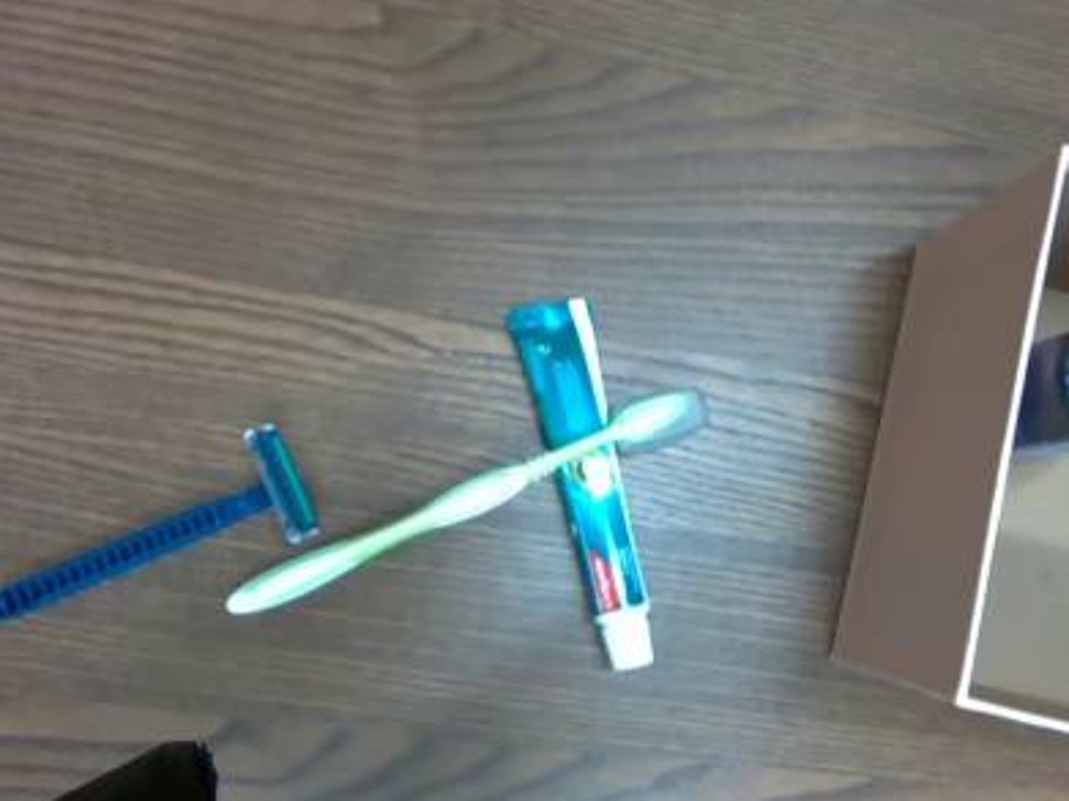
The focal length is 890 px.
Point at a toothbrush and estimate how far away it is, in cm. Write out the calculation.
Pixel: (662, 416)
Edge pixels: (228, 601), (701, 401)
Span in pixels = sqrt((701 - 228)**2 + (601 - 401)**2) = 514 px
True span ~ 19.0 cm
Depth = focal length * true span / span in pixels = 890 * 19.0 / 514 = 32.9 cm
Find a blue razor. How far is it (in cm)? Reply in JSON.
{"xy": [31, 594], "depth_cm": 31.0}
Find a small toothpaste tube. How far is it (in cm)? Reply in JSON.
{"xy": [553, 323], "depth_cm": 35.1}
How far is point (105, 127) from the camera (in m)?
0.333
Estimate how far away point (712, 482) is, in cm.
36.5
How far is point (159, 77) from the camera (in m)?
0.338
